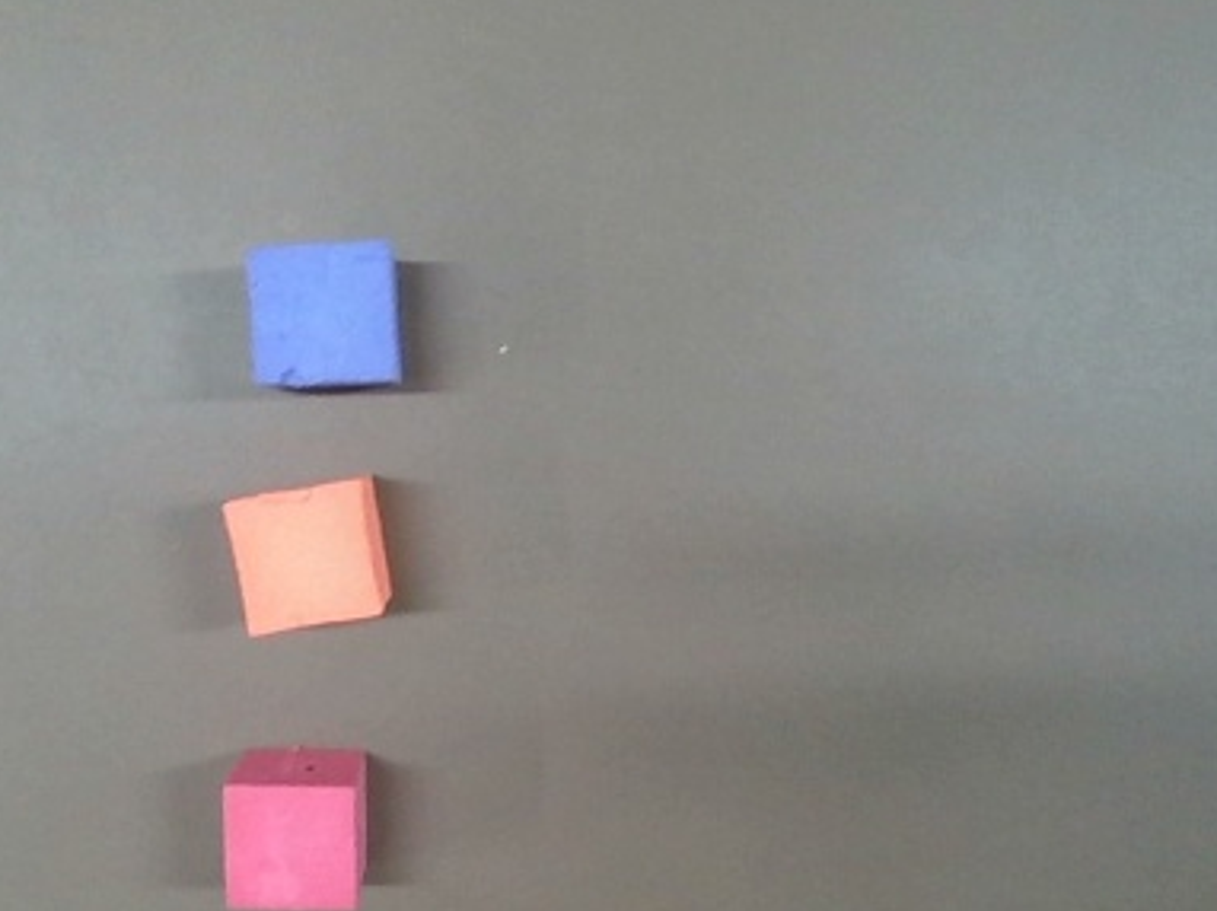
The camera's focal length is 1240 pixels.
To grasp the orange block @ (x=304, y=549), what opening width is needed? (Unit: millimeters)
Answer: 64 millimeters.
Range to the orange block @ (x=304, y=549)? (Unit: millimeters)
Answer: 542 millimeters.
need width of the purple block @ (x=326, y=310)
(Unit: millimeters)
Answer: 61 millimeters.
To pick up the red-pink block @ (x=291, y=797), how wide is it across? (Unit: millimeters)
Answer: 63 millimeters.
